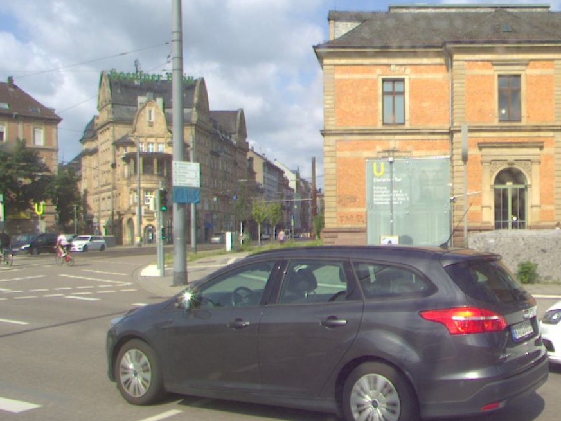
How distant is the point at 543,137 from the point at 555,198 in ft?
10.6

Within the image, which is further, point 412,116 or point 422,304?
point 412,116

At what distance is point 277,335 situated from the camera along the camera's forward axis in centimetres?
524

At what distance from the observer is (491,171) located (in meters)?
32.3

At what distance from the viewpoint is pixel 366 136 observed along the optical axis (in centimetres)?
3433

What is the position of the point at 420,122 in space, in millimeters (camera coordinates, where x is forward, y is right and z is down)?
(33907, 7665, -4634)

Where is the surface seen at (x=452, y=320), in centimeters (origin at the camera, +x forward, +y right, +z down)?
(499, 141, 86)

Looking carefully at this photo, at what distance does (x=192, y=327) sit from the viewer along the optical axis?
591 cm

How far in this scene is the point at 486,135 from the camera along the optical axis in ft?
106

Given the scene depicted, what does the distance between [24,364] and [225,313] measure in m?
4.31

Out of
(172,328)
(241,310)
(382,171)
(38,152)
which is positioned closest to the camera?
(241,310)

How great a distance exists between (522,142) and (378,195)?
11547 millimetres

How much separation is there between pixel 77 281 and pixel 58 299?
6525 millimetres

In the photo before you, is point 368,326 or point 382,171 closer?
point 368,326

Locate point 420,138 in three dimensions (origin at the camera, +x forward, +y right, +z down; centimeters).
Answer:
(3380, 765, -380)

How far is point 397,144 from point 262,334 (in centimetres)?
2980

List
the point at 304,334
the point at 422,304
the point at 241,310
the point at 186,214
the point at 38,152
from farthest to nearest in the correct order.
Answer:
the point at 38,152, the point at 186,214, the point at 241,310, the point at 304,334, the point at 422,304

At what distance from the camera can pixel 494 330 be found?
15.4ft

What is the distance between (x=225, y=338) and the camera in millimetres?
5531

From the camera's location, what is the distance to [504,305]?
4866 mm

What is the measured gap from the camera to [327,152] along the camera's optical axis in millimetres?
34681

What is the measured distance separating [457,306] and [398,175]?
21.0 metres

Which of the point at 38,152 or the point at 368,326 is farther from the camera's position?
the point at 38,152
